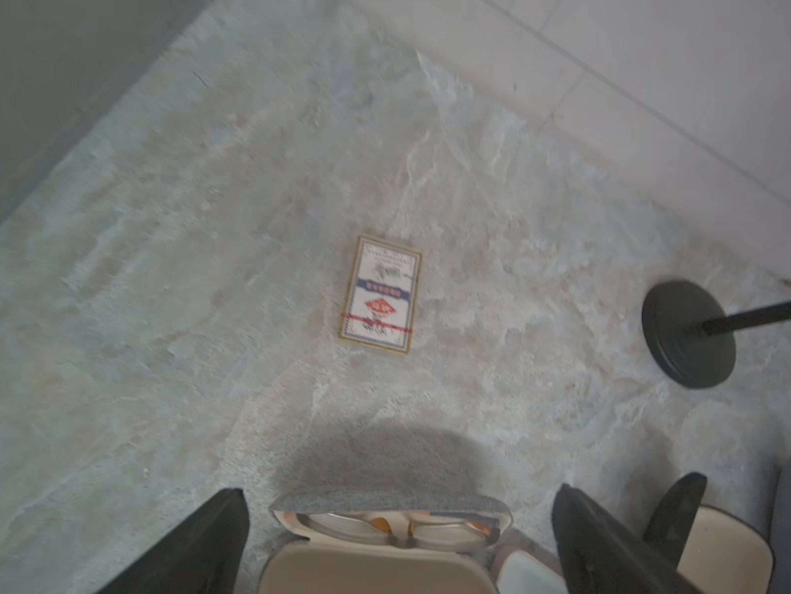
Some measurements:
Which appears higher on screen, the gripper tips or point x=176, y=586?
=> the gripper tips
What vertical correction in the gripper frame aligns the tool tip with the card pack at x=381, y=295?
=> down by 2.3 cm
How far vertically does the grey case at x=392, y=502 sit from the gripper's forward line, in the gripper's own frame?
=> down by 10.1 cm
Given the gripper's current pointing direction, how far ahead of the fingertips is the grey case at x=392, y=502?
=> approximately 7.0 cm
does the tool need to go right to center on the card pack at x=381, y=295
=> no
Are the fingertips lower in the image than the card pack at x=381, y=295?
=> yes
